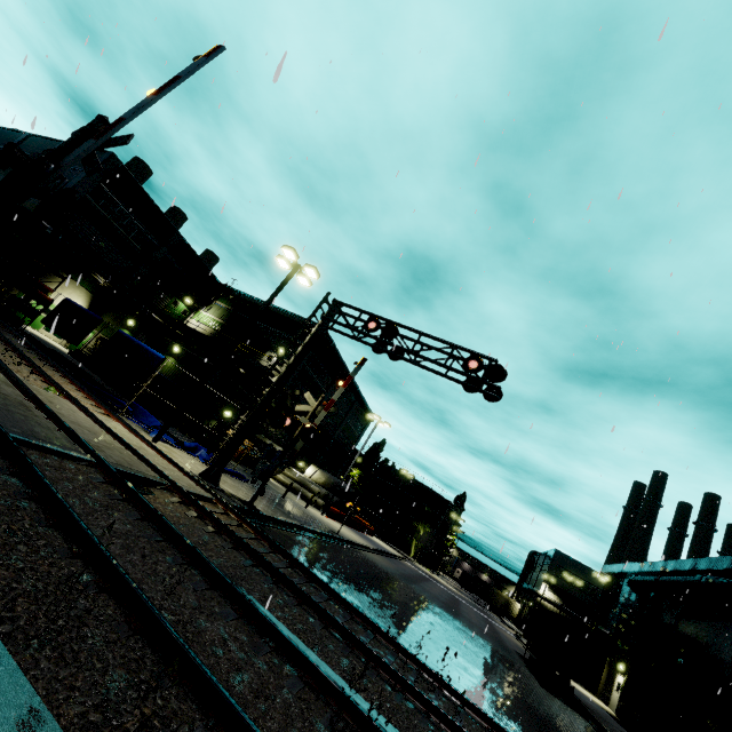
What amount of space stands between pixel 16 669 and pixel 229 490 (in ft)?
41.1

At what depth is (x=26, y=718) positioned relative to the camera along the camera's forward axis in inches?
103

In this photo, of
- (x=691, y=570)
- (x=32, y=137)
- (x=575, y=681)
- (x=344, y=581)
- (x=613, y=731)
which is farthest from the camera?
(x=32, y=137)

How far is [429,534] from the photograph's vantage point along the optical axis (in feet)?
220

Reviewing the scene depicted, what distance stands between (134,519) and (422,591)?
25.6m

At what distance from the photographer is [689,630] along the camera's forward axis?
74.9 ft

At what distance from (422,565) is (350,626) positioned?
215 ft

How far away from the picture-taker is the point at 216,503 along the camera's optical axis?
11750 millimetres

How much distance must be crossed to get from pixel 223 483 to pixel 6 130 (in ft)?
168

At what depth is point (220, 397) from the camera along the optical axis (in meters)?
29.0

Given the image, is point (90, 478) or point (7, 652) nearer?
point (7, 652)

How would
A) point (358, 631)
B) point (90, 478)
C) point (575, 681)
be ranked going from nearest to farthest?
point (90, 478)
point (358, 631)
point (575, 681)

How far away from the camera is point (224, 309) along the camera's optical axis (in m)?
42.0

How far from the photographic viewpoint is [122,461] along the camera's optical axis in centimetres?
920

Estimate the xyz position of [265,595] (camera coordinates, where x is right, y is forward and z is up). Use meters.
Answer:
(-2.01, 7.37, -4.62)

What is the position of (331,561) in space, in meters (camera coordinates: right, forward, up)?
(-1.50, 15.72, -8.38)

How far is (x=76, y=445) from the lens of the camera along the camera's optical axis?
8.09 metres

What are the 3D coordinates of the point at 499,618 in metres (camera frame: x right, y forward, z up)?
(21.93, 60.25, -41.52)

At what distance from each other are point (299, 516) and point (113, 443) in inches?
503

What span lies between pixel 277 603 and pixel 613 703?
35114 millimetres

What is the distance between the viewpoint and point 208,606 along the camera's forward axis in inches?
213

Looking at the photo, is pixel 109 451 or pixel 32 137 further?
pixel 32 137
